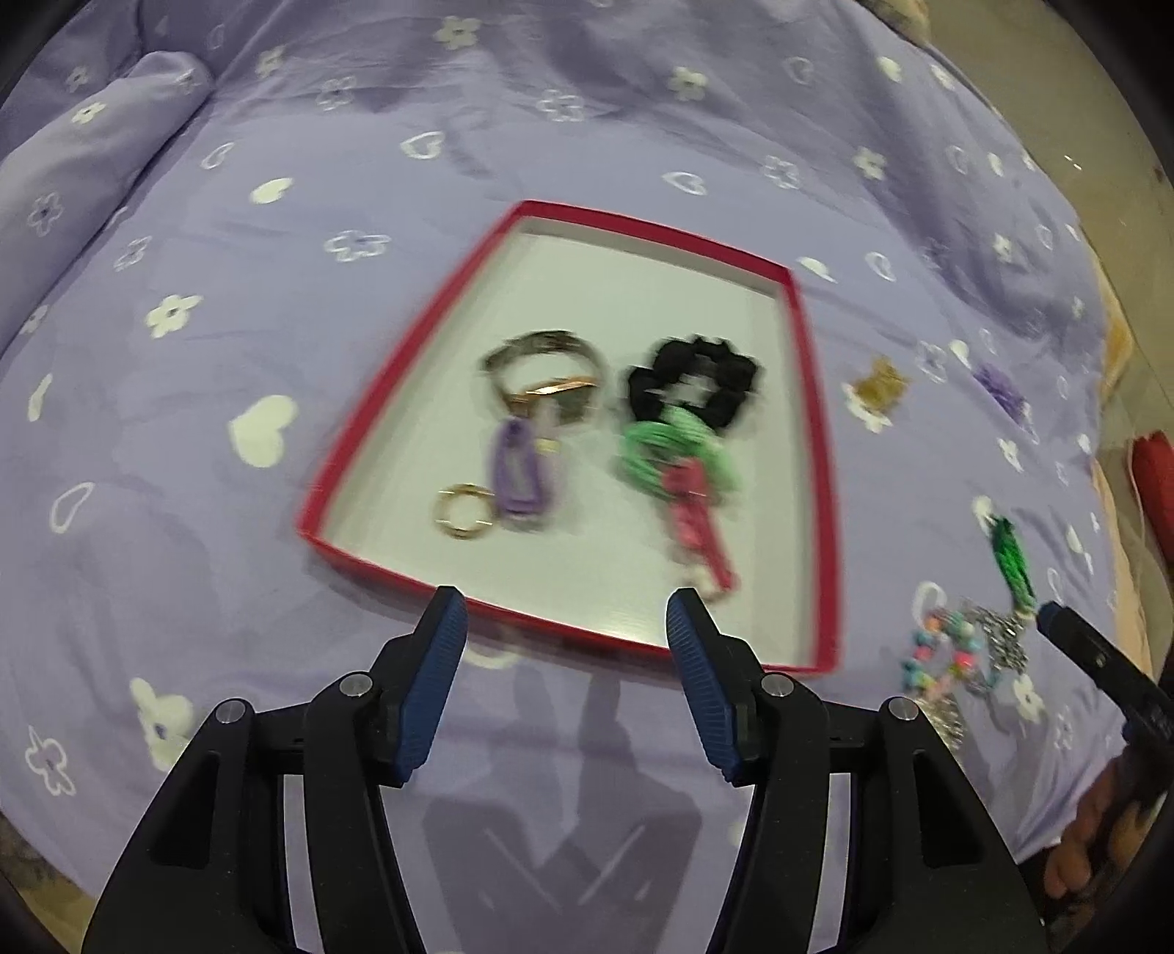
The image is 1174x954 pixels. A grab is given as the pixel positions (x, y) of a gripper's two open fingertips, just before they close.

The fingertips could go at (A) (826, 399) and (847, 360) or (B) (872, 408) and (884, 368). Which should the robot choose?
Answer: B

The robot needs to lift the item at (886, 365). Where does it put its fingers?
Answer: [[844, 345], [913, 426]]

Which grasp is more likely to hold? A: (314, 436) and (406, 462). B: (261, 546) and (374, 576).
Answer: A

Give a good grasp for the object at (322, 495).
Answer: [[319, 417], [434, 418]]

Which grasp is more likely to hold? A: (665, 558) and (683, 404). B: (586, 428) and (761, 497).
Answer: B

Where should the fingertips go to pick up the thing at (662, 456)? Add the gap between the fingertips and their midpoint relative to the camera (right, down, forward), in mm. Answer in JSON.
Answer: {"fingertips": [[597, 426], [754, 495]], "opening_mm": 82, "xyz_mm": [52, -11, 205]}

